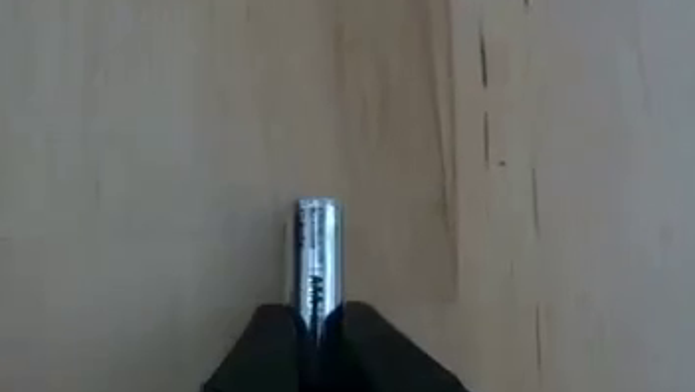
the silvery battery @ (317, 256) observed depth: 10.4 cm
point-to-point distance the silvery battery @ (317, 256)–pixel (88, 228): 3.9 cm
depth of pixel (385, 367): 8.0 cm
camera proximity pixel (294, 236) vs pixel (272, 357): pixel (272, 357)
